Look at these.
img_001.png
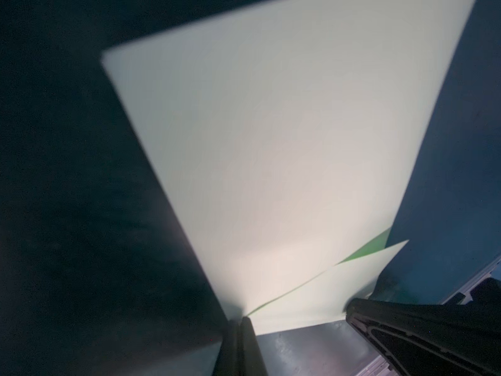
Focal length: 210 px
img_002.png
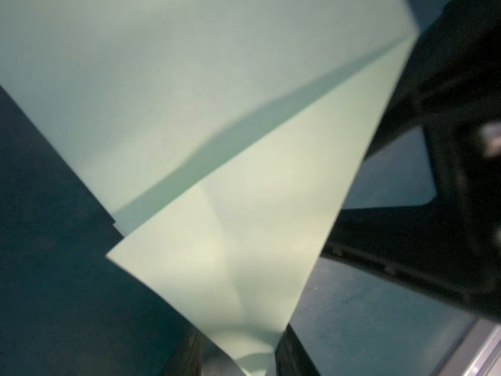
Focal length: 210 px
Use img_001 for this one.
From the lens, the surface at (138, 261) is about 58 mm away.
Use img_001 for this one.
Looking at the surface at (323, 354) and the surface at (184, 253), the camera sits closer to the surface at (184, 253).
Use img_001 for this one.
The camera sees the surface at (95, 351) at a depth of 62 mm.
